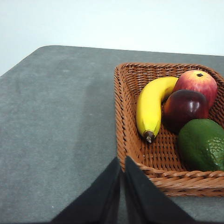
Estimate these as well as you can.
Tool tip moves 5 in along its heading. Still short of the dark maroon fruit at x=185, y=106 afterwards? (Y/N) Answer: Y
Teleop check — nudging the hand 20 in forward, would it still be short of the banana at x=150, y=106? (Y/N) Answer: N
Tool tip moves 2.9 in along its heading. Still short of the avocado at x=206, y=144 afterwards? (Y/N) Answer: Y
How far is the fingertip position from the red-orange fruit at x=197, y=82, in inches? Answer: About 9.9 in.
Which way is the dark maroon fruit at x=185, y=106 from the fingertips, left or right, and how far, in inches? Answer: It comes to 3.4 in right.
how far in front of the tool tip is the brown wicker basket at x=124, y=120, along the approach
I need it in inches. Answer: About 5.1 in, forward only.
